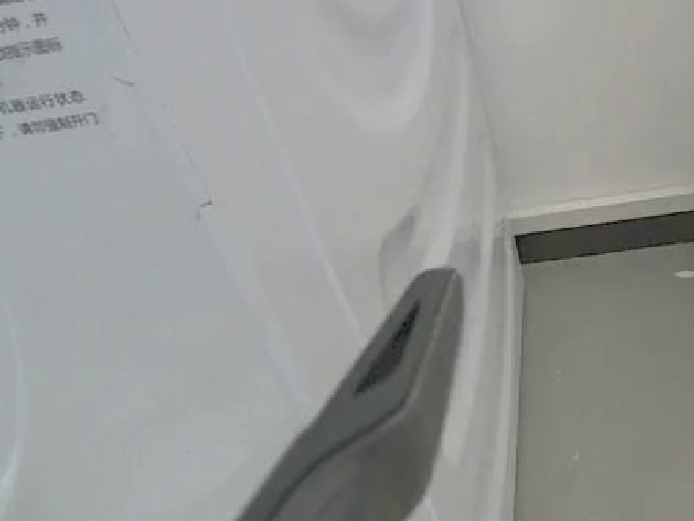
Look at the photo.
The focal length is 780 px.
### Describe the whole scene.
A glossy white surface with reflections fills most of the view, with some dark Chinese text printed at the upper left. A grey gripper finger reaches in from the bottom. On the right, a pale wall with a dark strip along its base meets a grey floor.

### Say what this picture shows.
It shows a close view of a shiny white panel with a grey gripper finger in front of it and a bit of wall and floor to the right.

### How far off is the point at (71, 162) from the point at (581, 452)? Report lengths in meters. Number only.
0.510

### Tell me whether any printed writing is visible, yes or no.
Yes, some printed writing is visible.

